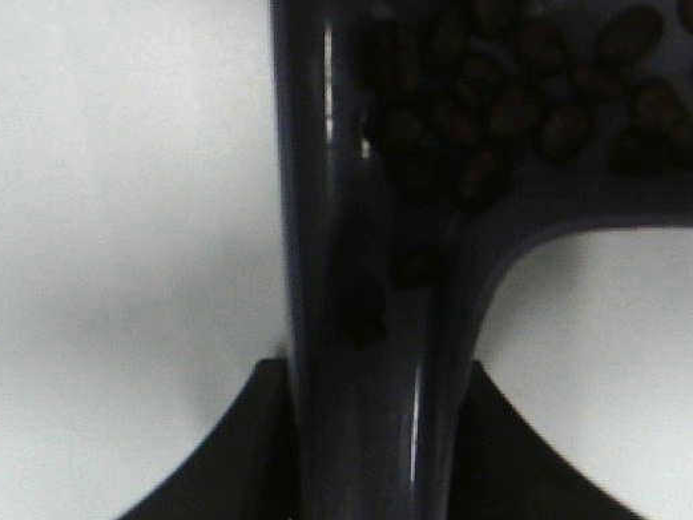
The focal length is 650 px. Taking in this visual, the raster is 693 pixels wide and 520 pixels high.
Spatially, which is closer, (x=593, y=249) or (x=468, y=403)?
(x=468, y=403)

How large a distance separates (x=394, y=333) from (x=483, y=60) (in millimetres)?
54

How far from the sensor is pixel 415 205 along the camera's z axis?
123mm

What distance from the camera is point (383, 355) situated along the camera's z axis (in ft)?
0.432

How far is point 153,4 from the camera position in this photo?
108mm

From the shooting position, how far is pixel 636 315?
0.435 feet

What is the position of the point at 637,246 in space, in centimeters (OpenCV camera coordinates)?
(5.8, -0.3, 13.0)

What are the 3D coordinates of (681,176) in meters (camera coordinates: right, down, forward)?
(0.064, -0.016, 0.124)

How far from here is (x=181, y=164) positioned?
11.9 centimetres

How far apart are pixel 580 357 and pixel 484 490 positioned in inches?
2.31

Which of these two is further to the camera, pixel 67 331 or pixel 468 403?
pixel 67 331

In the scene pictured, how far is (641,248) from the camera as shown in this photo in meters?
0.130

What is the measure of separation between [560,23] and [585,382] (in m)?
0.072

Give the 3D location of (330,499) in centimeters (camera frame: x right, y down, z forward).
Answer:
(-0.3, 5.0, 14.0)

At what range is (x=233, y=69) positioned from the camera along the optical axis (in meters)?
0.113

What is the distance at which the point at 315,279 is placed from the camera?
0.127 meters

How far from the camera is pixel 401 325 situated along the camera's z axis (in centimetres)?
13.0

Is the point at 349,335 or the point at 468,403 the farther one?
the point at 349,335

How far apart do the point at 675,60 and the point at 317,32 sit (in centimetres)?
6.5

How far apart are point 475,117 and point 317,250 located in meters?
0.038

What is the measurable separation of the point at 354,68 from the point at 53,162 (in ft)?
0.183
